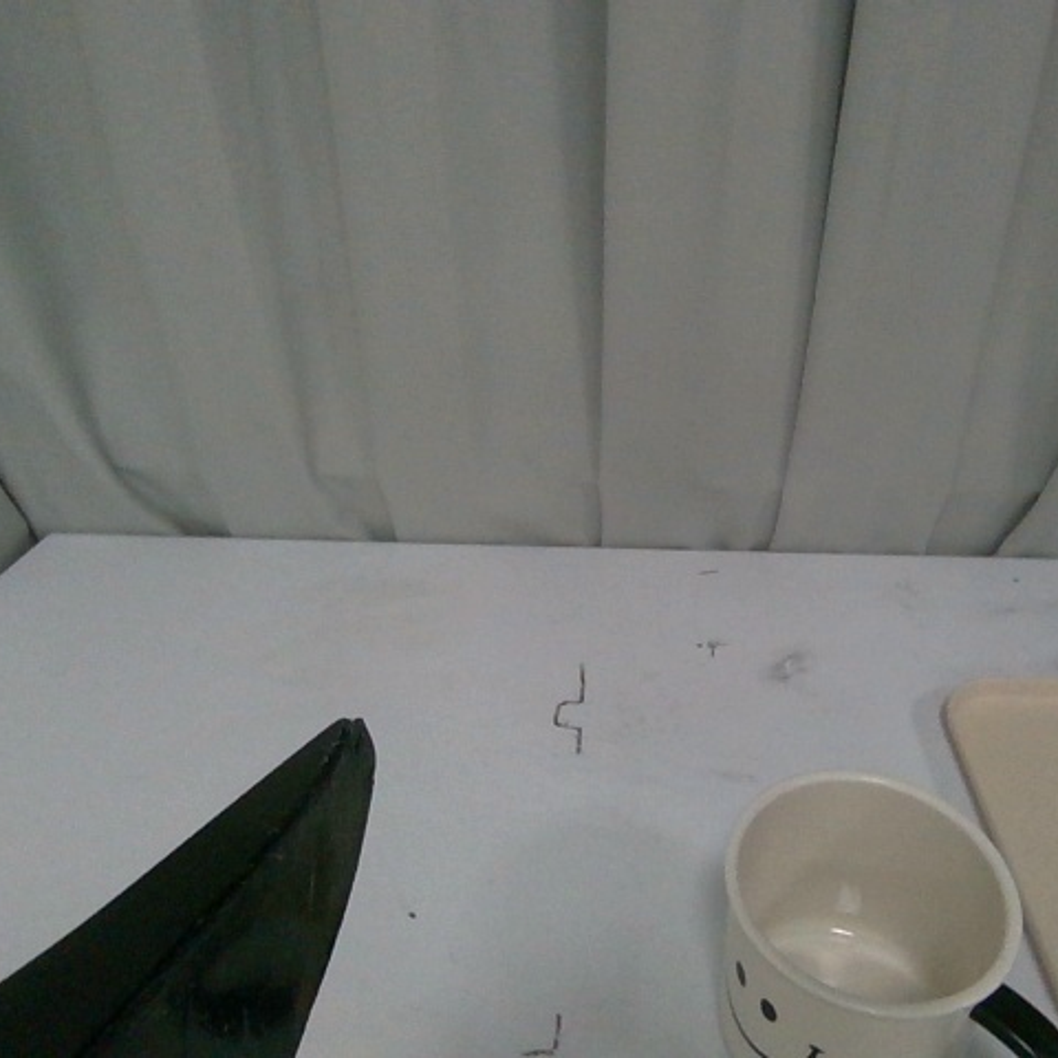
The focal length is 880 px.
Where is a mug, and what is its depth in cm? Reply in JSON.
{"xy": [865, 929], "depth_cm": 36.5}
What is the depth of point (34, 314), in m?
0.514
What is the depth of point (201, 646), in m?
0.527
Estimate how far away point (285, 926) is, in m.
0.080
